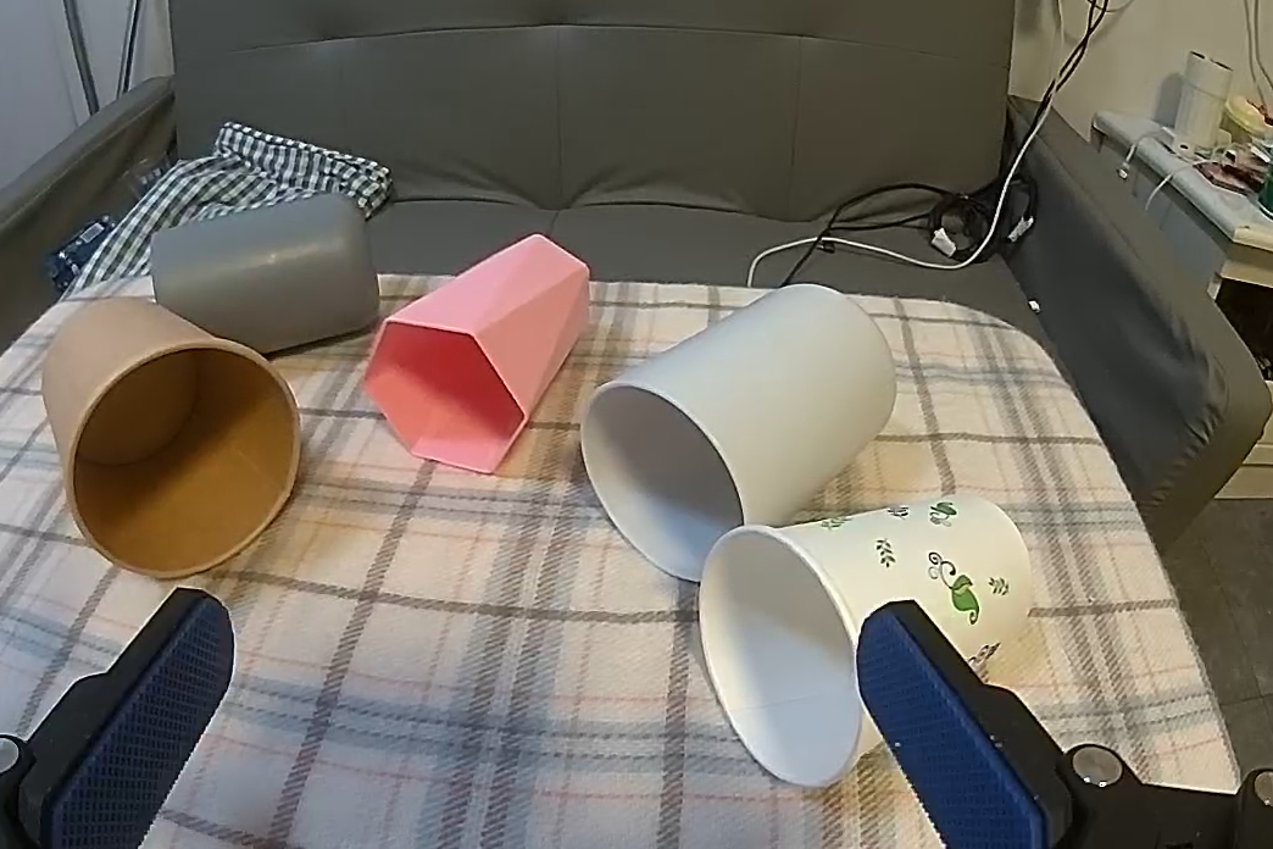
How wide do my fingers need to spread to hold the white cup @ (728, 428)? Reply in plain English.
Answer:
Looks like 63 mm.
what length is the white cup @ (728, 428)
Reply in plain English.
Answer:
around 116 mm
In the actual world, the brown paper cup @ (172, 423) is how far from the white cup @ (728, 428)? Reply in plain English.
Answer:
About 232 mm.
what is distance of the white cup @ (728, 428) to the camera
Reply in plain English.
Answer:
About 206 mm.
